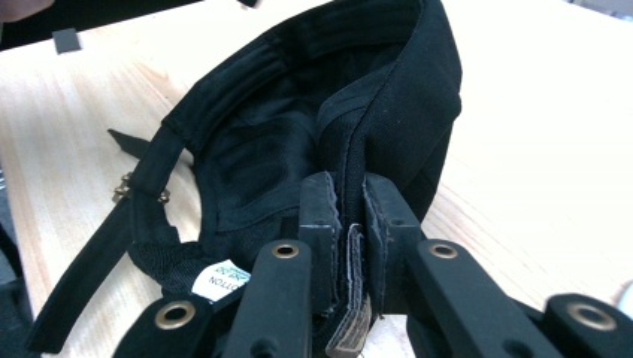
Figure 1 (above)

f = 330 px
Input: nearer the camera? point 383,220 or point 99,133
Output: Point 383,220.
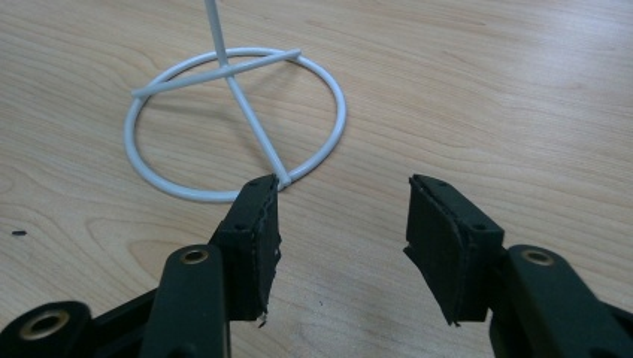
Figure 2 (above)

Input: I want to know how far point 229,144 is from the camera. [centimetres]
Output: Roughly 19.0 centimeters.
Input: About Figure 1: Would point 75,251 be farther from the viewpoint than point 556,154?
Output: No.
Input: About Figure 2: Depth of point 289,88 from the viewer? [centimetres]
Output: Roughly 22.0 centimeters.
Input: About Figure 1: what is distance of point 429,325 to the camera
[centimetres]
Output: Roughly 6.2 centimeters.
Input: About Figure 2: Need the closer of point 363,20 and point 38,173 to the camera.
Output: Point 38,173.
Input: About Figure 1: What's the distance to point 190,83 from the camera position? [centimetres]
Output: Roughly 27.7 centimeters.
